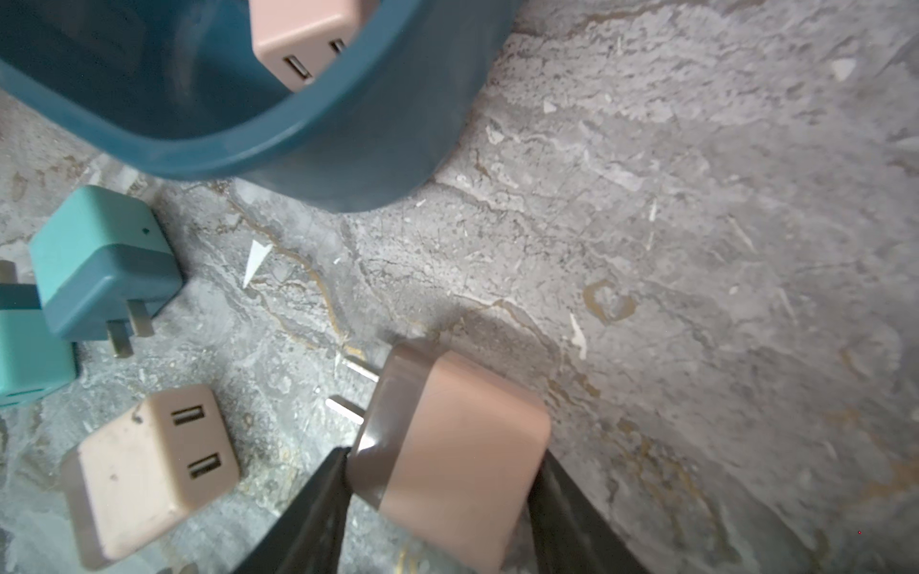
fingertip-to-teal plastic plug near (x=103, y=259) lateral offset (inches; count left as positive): 5.0
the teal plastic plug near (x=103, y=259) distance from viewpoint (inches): 4.7
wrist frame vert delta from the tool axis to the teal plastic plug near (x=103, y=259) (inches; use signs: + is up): 1.7
